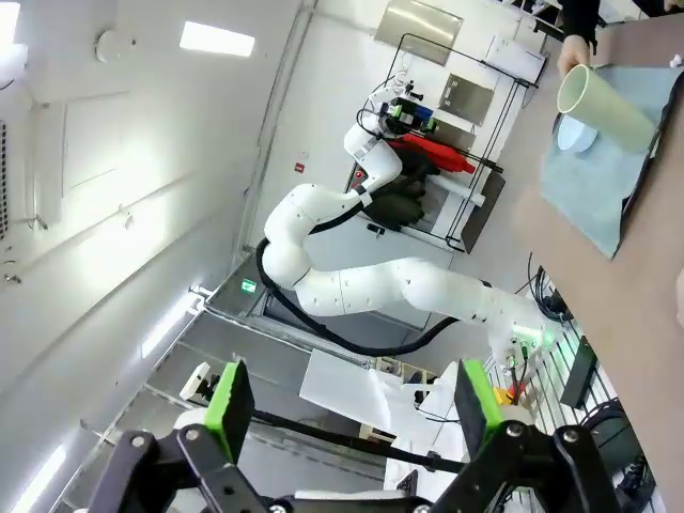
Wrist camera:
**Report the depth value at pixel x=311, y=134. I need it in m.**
about 4.289 m

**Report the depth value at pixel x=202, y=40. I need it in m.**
about 2.206 m

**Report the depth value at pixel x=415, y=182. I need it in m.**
about 4.279 m

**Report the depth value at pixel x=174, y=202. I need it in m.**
about 2.661 m

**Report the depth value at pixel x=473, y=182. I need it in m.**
about 4.212 m

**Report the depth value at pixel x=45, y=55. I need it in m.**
about 1.058 m

